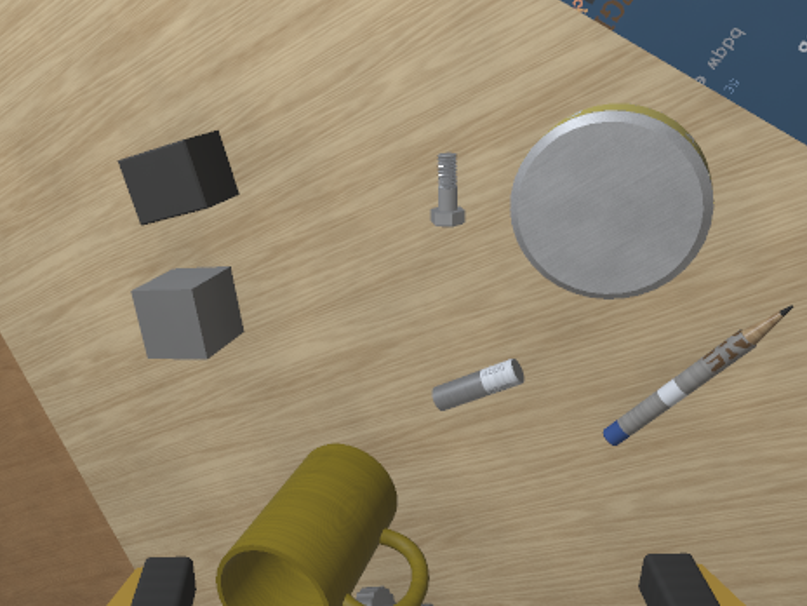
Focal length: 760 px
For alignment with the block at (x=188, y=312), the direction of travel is left.
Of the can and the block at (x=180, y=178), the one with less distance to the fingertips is the can.
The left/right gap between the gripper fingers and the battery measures 62 millimetres right.
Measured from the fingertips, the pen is 296 millimetres away.
